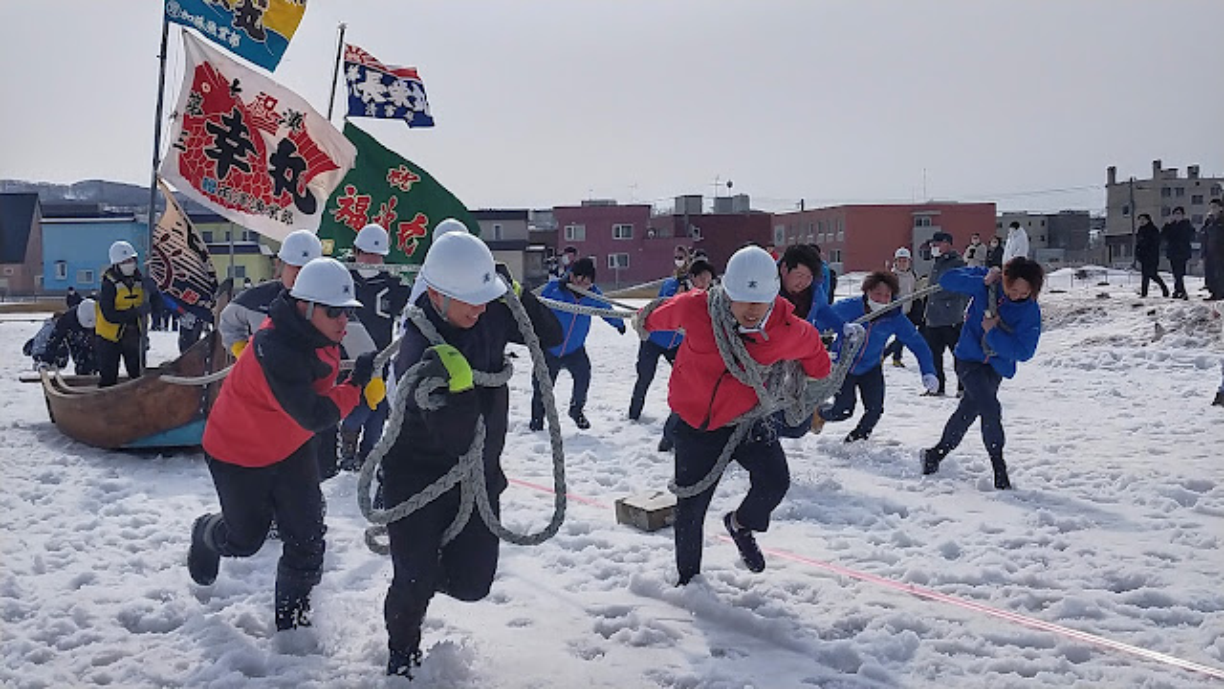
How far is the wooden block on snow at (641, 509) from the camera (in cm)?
551.2
